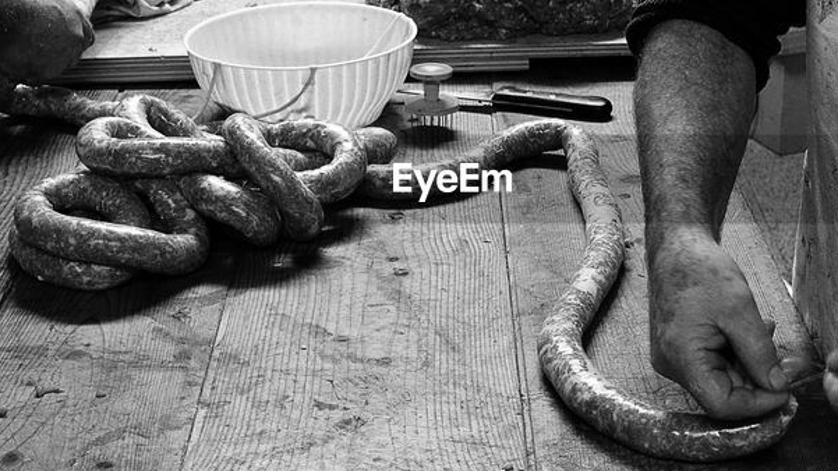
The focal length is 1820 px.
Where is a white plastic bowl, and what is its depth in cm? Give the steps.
Location: (304, 59)
Opposite edges: (191, 59), (413, 56)
Apparent size = √((413 − 191)² + (59 − 56)²) = 222 px
Real size ≈ 27.5 cm
Distance from the camera = focal length × real size / apparent size = 1820 × 27.5 / 222 = 225.5 cm
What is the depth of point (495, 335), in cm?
184.7
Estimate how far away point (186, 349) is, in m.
1.814
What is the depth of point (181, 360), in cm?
179.6
